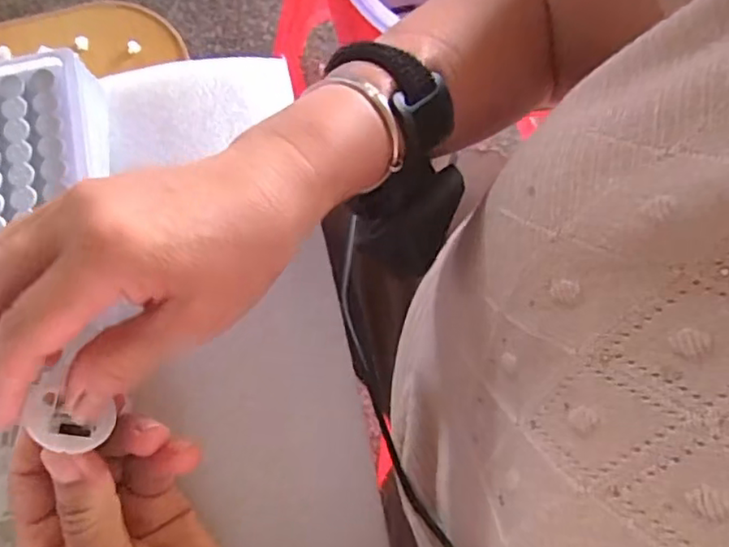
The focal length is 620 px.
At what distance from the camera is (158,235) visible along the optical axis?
191 millimetres

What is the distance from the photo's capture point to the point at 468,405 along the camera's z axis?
0.310 m

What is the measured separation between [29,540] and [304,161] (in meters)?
0.179

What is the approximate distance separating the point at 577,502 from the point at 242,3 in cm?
115.1

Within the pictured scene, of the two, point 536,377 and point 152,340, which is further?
point 536,377

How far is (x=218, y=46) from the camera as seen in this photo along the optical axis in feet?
3.624

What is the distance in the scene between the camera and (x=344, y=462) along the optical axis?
1.025ft

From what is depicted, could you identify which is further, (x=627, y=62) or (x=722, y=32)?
(x=627, y=62)

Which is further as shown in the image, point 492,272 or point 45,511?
point 492,272

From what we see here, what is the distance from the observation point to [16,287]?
7.43 inches

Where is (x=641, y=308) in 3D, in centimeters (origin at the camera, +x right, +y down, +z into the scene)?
(8.7, 1.1, 21.9)

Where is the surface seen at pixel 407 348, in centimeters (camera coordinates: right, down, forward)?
(2.5, 4.8, 41.2)

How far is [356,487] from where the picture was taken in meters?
0.310

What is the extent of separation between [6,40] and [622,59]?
0.317 m

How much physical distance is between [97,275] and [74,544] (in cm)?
10.4

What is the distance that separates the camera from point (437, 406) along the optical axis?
0.355m

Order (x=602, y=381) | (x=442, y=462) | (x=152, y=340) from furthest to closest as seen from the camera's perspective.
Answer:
(x=442, y=462), (x=602, y=381), (x=152, y=340)

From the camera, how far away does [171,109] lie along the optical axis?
32.3 cm

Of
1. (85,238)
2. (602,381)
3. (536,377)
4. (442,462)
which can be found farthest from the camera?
(442,462)

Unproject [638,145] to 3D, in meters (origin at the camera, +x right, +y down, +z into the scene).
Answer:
(0.089, -0.043, 0.226)

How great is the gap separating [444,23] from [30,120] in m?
0.201

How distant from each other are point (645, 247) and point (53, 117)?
25.4 centimetres

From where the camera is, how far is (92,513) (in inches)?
8.43
